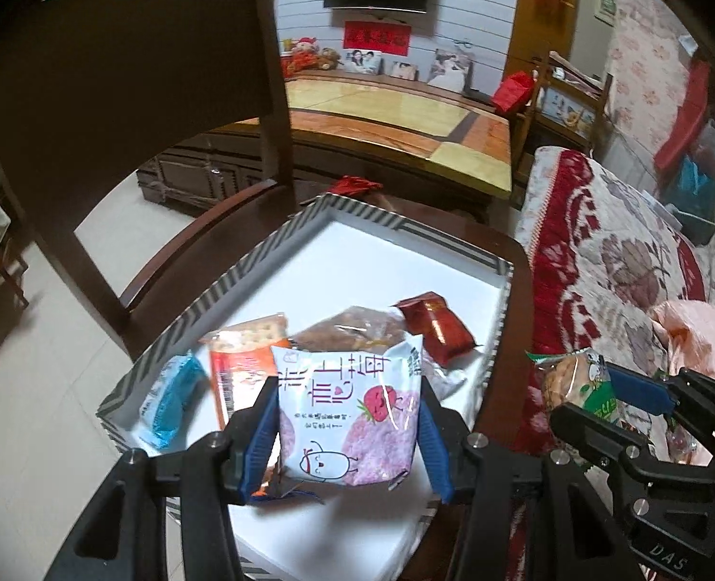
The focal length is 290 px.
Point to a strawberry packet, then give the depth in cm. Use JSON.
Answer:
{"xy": [349, 408], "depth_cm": 10.1}

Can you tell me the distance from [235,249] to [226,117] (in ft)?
0.541

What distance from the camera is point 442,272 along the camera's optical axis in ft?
0.995

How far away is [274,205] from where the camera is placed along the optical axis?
37.8cm

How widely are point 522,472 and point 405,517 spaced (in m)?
0.127

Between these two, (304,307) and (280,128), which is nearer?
(304,307)

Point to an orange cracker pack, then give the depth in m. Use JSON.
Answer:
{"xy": [241, 360], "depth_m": 0.173}

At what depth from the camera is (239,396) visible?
6.16 inches

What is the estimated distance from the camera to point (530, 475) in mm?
62

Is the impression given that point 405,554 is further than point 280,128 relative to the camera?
No

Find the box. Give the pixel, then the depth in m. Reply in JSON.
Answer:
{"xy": [272, 245], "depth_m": 0.275}

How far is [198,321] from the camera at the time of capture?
217mm

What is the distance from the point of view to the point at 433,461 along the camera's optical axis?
3.11 inches

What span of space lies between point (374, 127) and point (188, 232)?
0.467 meters

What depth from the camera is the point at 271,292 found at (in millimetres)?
267

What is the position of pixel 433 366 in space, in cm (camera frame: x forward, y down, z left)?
(21.0, 5.6, -5.7)

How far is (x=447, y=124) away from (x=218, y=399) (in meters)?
0.818

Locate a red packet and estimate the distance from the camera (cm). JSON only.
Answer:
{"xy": [437, 325], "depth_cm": 22.1}

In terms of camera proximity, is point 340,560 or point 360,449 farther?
point 340,560

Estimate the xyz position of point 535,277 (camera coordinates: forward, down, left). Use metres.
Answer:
(0.356, -0.022, -0.249)

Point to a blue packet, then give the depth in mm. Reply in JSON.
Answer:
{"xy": [172, 399], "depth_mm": 162}

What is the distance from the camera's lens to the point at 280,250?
28.9 cm
